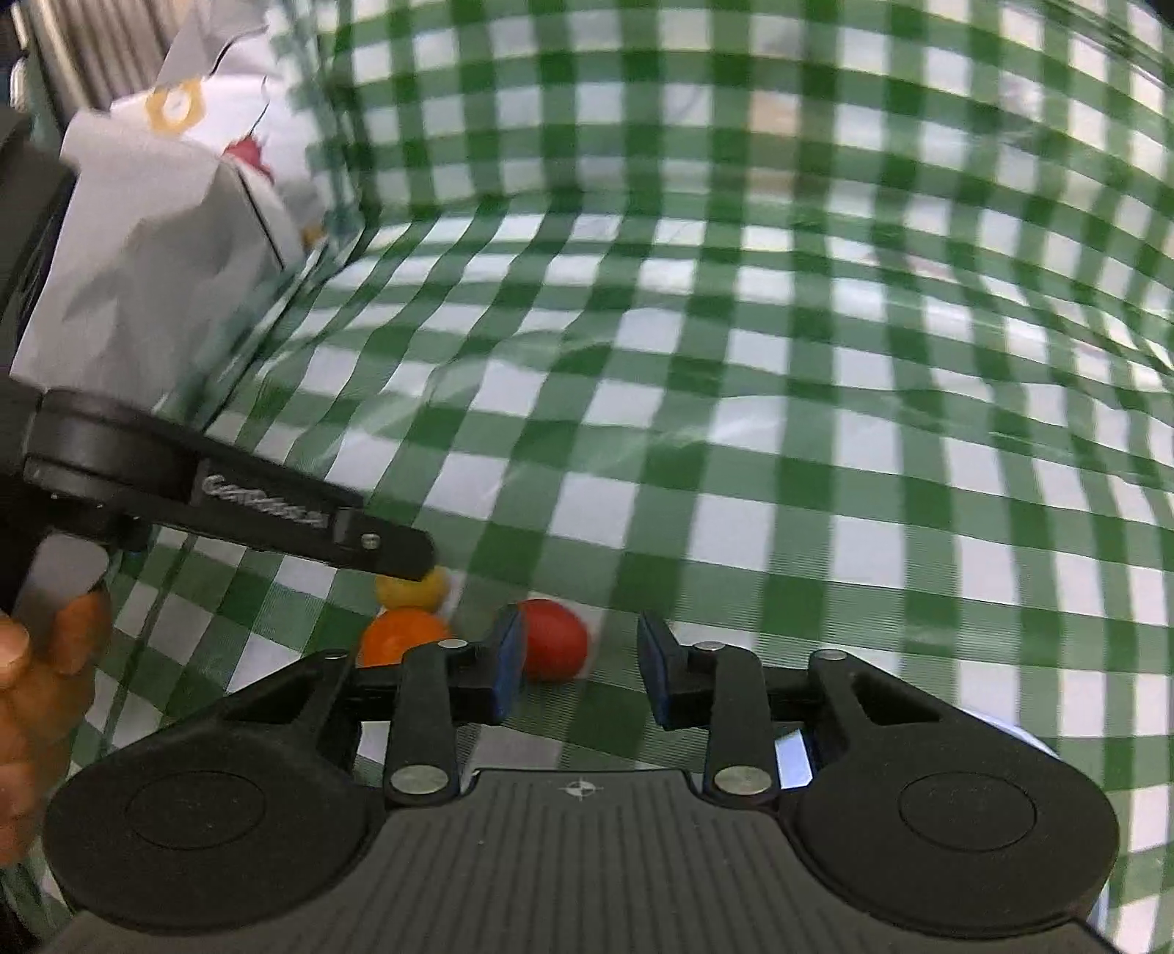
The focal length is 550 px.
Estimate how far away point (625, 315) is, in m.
0.308
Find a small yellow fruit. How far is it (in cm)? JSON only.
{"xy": [397, 594], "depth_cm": 20.7}
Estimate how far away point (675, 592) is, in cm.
21.9
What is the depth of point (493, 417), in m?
0.275
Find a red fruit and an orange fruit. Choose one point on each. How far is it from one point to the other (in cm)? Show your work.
Red fruit: pixel (556, 634), depth ≈ 19.6 cm
Orange fruit: pixel (397, 630), depth ≈ 19.1 cm
Gap across the image ≈ 5.9 cm
Depth gap = 19.6 − 19.1 = 0.5 cm
Total distance = √(gap across the image² + depth gap²) = √(5.9² + 0.5²) = 5.9 cm
